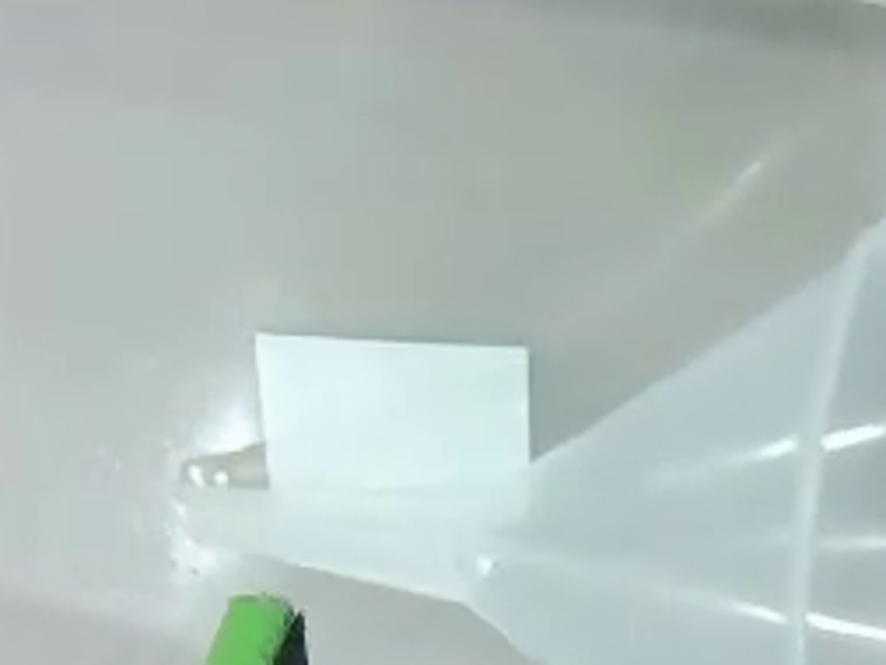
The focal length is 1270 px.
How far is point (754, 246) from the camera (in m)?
0.212
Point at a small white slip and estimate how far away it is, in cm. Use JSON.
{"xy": [393, 404], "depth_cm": 22.7}
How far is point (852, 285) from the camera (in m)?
0.209
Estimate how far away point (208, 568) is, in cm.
24.3
